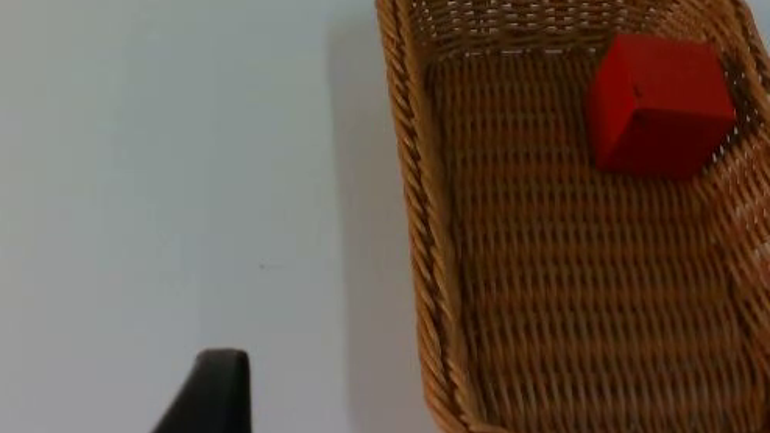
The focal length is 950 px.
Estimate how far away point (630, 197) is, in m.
0.49
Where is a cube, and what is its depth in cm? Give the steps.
Position in the image: (660, 105)
Endpoints: (588, 98), (735, 119)
Apparent span = √((735 − 588)² + (119 − 98)²) = 148 px
Physical span ≈ 7.2 cm
Depth = focal length × physical span ÷ apparent span = 950 × 7.2 ÷ 148 = 46.2 cm
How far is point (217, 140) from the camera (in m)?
0.53
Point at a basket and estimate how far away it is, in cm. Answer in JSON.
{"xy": [569, 214], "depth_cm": 47.9}
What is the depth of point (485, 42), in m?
0.56
